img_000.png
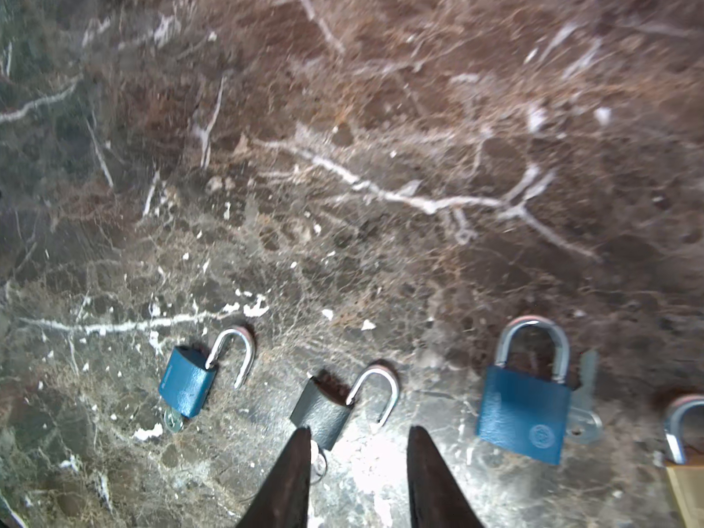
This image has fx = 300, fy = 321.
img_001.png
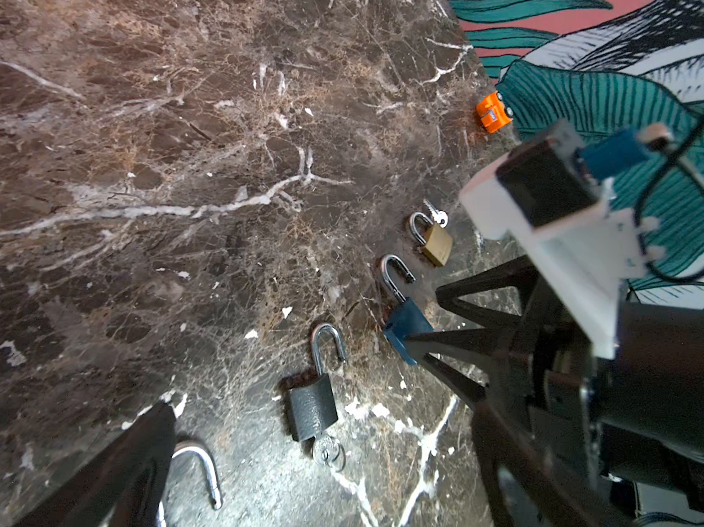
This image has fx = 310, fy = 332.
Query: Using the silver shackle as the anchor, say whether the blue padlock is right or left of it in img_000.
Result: Left
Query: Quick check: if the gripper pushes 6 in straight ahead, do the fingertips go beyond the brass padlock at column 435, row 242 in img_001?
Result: No
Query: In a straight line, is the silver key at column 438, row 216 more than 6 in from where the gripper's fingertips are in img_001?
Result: Yes
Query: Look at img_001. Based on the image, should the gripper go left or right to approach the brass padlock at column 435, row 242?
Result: Right
